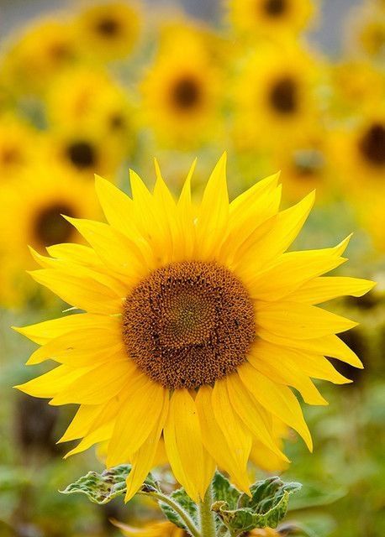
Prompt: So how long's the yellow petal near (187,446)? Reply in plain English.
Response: The longest measurement of the yellow petal near (187,446) is around 6.5 cm.

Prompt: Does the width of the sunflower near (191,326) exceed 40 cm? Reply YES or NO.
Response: NO

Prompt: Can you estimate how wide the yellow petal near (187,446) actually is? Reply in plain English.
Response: From the image, the width of the yellow petal near (187,446) is estimated at 2.1 cm.

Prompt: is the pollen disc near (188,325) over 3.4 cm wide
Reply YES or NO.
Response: YES

